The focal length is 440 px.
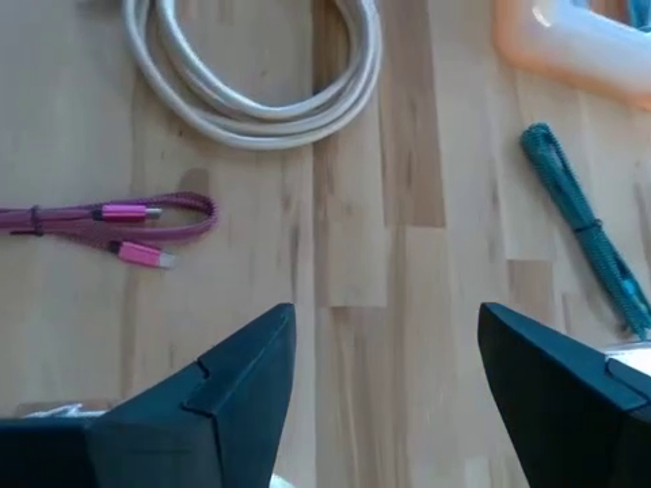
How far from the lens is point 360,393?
243 millimetres

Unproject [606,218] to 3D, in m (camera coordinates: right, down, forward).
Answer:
(0.219, -0.020, 0.325)

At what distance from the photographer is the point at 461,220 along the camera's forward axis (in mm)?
287

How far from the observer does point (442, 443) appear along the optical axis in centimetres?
25.0

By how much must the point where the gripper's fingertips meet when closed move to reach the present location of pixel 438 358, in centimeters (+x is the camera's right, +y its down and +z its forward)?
(5.1, 5.0, 15.3)

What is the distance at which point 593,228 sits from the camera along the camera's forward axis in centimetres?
30.0

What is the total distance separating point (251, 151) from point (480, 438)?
219 millimetres

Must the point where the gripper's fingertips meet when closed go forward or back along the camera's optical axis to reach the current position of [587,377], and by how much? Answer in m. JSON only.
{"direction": "back", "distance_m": 0.044}

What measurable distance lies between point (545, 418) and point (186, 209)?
0.206 m

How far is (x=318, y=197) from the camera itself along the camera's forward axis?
0.262 metres

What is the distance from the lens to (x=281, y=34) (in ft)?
0.917

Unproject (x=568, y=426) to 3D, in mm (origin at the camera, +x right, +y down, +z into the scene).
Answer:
(39, 29, 67)

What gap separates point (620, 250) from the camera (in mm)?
322

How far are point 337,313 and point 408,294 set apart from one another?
1.87 inches

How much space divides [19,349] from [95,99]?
13.0cm

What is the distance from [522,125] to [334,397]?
241 millimetres

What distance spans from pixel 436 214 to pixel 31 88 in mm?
236

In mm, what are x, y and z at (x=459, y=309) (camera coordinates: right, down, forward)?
(85, 42, 272)

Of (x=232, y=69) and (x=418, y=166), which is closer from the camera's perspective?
(x=232, y=69)

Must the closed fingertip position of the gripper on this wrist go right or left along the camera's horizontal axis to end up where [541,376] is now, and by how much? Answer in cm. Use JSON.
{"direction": "right", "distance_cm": 2.0}

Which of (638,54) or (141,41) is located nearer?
(141,41)

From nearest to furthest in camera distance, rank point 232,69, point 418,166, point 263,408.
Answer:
point 263,408 < point 232,69 < point 418,166

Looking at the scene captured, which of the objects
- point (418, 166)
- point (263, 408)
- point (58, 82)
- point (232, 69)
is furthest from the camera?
point (418, 166)

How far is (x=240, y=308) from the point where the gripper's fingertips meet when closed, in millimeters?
143

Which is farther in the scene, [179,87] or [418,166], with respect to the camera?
[418,166]

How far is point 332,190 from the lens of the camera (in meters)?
0.265

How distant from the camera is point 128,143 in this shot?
0.782 ft
